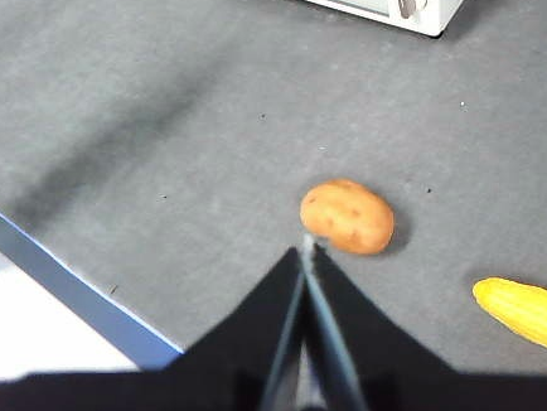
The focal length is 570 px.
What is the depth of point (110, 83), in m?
0.738
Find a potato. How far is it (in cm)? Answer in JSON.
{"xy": [340, 209], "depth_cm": 50.9}
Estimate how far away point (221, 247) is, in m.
0.572
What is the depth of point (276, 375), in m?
0.086
